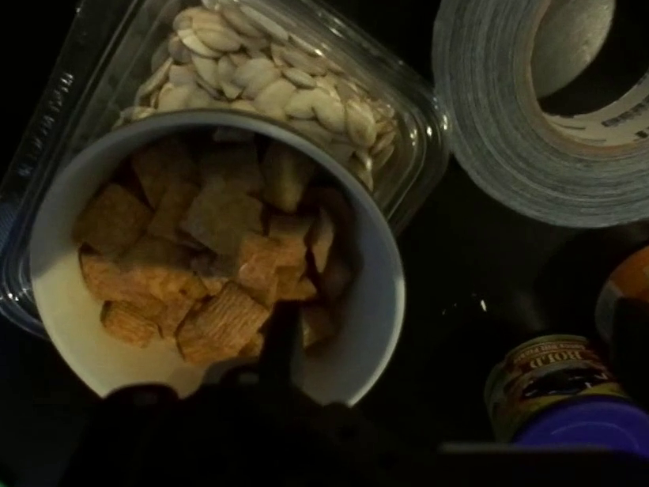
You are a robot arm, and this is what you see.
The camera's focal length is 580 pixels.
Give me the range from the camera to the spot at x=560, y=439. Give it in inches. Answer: 11.6
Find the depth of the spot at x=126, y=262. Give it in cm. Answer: 18.8
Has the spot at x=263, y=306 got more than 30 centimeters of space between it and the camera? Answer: No.
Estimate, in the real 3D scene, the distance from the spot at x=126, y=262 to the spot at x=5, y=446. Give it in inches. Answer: 11.1
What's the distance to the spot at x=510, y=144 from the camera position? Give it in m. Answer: 0.244
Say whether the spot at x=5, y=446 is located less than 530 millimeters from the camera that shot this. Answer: Yes.
